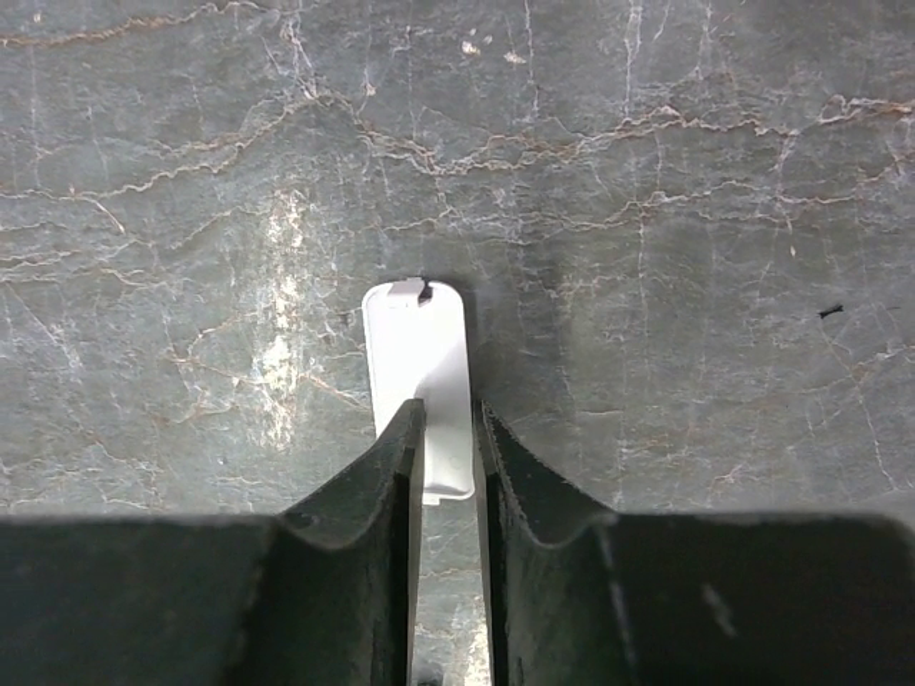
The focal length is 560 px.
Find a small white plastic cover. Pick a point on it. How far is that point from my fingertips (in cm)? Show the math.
Where the fingertips would meet: pixel (446, 412), depth ≈ 14.9 cm
Small white plastic cover: pixel (415, 315), depth ≈ 14.5 cm
Ahead = object depth - fingertip depth = 14.5 - 14.9 = -0.4 cm
Right of the fingertips ≈ -0.8 cm
Down from the fingertips ≈ -2.6 cm
Straight-line distance = √(ahead² + right² + down²) = √((-0.4)² + (-0.8)² + (-2.6)²) = 2.7 cm
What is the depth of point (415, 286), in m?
0.143
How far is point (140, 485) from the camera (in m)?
0.165
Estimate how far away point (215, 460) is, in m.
0.162
